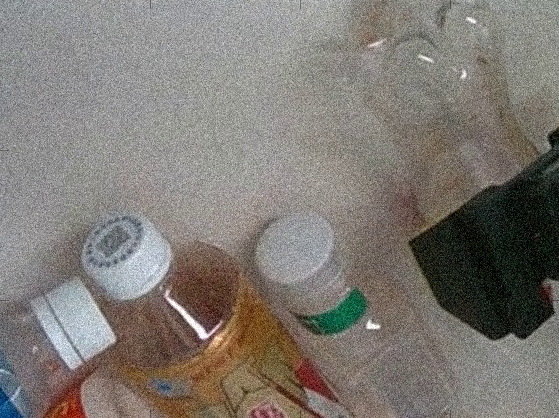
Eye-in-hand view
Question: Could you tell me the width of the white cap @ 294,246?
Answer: The breadth of the white cap @ 294,246 is about 1.5 inches.

